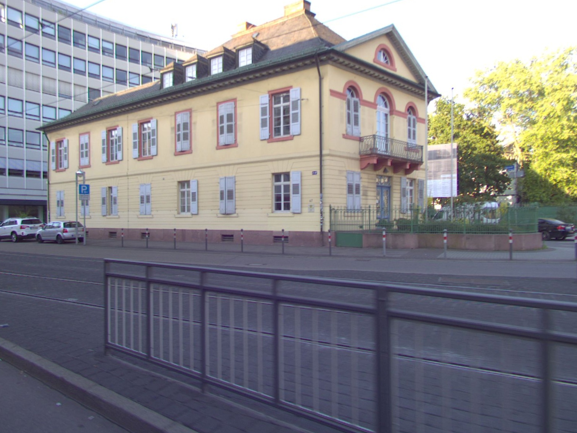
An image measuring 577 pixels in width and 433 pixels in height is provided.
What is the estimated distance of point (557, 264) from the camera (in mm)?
11957

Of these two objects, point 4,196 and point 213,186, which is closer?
point 213,186

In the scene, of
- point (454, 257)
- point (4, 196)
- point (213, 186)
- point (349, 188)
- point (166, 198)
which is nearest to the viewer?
point (454, 257)

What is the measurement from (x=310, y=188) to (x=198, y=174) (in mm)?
7443

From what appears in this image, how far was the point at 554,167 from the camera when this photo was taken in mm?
47505

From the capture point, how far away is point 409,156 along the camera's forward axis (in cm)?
2133

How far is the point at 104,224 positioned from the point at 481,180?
141 feet

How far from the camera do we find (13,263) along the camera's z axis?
11.9 m

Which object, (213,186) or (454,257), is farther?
(213,186)

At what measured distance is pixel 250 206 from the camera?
67.1 feet

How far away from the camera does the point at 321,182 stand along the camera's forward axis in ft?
60.1

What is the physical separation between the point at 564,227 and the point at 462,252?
13649 millimetres

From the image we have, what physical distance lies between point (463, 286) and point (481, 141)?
4780cm

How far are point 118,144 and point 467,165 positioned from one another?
47577mm

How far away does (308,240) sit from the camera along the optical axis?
18.8 metres

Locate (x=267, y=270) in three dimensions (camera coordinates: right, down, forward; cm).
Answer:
(-57, 139, 1006)

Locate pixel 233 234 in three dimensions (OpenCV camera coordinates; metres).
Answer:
(-3.09, 0.98, 21.04)

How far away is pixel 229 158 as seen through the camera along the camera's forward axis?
69.4ft

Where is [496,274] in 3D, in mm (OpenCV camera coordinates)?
(5128, 1403, 9893)

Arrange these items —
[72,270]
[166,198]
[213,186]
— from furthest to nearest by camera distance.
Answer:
[166,198] → [213,186] → [72,270]

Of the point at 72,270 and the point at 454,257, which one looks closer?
the point at 72,270

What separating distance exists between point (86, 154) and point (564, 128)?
1921 inches

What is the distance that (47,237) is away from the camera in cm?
2380
